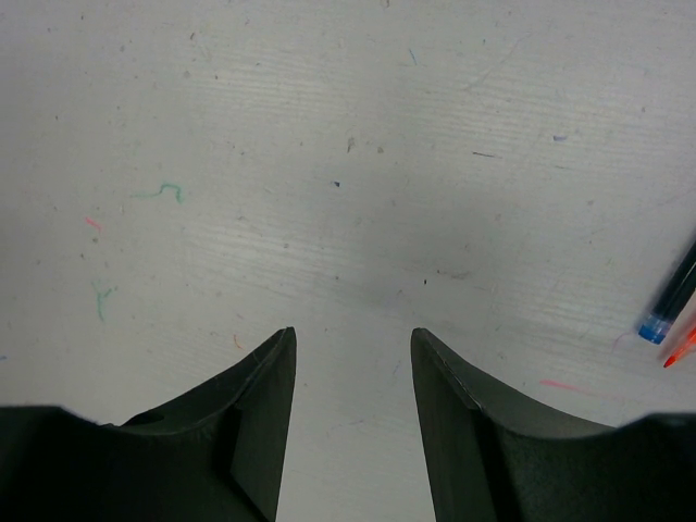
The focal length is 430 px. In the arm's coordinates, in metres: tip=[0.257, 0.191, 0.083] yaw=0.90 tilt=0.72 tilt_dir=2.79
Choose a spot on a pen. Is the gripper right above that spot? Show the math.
Pen: pixel (678, 293)
Going straight down, the gripper lands at: (391, 275)
Offset right in the picture ≈ 0.127 m
Offset up in the picture ≈ 0.000 m
Picture right, in the arm's axes = (cos(yaw), sin(yaw)) = (cos(0.90), sin(0.90)) = (0.622, 0.783)
Picture up, in the arm's axes = (-sin(yaw), cos(yaw)) = (-0.783, 0.622)
Move = offset right * picture right + offset up * picture up = 0.127 * (0.622, 0.783) + 0.000 * (-0.783, 0.622) = (0.079, 0.099) m
New position = tip + move = (0.257, 0.191) + (0.079, 0.099) = (0.336, 0.290) m
Distance to move = sqrt(0.079^2 + 0.099^2) = 0.127 m
Lined up (within 0.02 m)? 0.127 >= 0.02, so no
